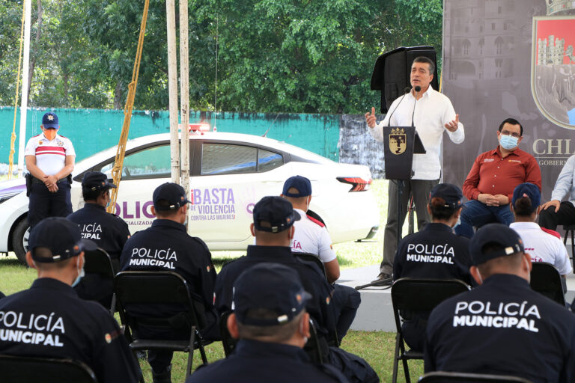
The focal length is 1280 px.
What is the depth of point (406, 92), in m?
11.005
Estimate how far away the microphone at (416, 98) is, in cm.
1050.4
